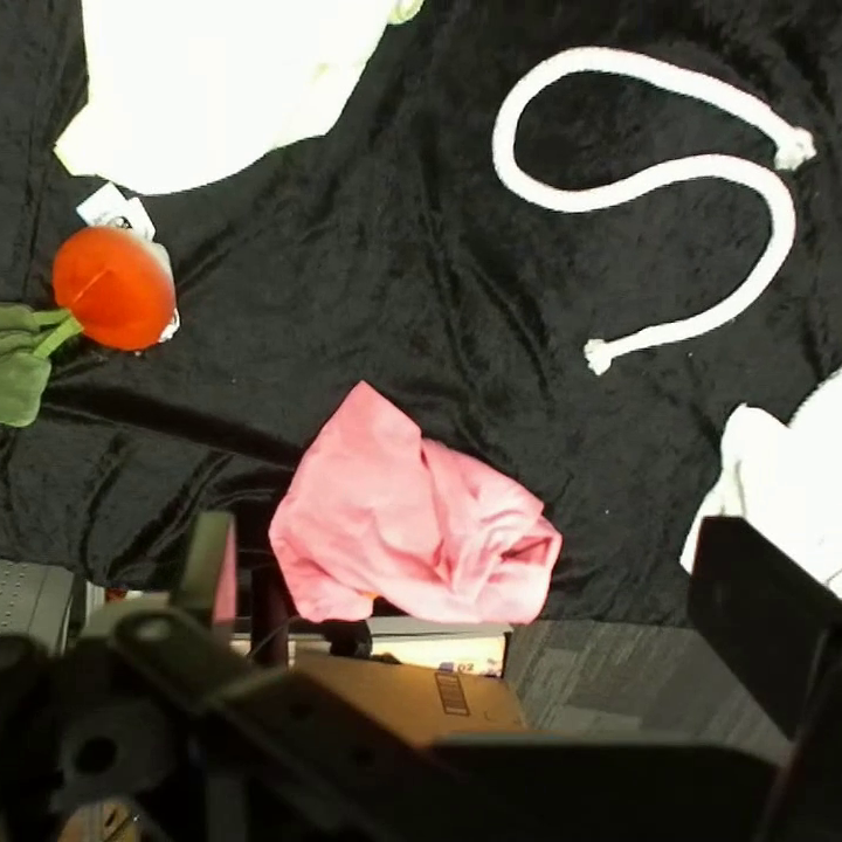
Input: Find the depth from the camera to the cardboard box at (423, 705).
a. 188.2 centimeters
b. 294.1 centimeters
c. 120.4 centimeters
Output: c.
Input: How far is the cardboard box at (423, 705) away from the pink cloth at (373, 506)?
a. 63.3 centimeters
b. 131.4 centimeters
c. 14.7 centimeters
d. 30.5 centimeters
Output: a.
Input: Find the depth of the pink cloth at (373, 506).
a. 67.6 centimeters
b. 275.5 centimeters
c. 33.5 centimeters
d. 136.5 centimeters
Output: a.
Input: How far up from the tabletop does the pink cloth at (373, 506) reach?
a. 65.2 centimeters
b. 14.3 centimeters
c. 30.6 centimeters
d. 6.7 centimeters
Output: d.
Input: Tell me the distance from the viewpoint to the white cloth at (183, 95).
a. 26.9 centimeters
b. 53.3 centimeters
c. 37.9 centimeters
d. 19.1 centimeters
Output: b.
